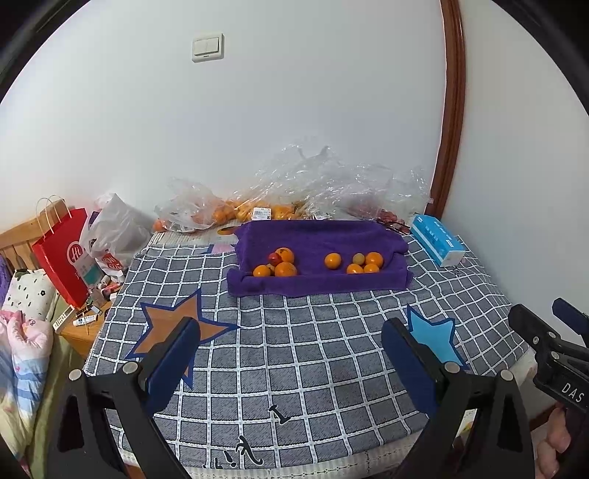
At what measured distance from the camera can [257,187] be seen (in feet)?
1.976

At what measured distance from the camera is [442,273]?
18.28 inches

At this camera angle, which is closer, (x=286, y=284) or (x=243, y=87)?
(x=286, y=284)

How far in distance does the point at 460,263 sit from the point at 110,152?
111.6 cm

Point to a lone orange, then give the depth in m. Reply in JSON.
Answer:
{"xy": [333, 261], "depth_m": 0.459}

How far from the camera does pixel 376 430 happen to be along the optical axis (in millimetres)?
213

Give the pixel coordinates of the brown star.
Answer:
[172, 324]

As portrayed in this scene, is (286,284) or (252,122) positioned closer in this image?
(286,284)

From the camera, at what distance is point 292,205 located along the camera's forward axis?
0.632m

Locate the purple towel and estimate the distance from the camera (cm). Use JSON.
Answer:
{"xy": [316, 254], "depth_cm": 51.1}

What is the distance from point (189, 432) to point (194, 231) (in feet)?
1.633

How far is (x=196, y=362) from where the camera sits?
0.941 ft

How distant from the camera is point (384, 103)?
0.544 m

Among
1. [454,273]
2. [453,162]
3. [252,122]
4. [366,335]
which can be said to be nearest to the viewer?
[366,335]

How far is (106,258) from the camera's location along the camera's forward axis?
547 mm

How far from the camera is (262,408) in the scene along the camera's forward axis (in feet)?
0.802

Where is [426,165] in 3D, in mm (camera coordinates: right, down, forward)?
(500, -332, 677)

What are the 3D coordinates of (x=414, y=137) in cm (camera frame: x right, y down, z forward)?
(42.4, -40.3, 61.5)

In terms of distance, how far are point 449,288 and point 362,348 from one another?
280mm

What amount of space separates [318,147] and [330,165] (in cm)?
6.4

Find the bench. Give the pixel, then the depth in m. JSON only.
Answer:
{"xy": [294, 349], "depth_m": 0.320}
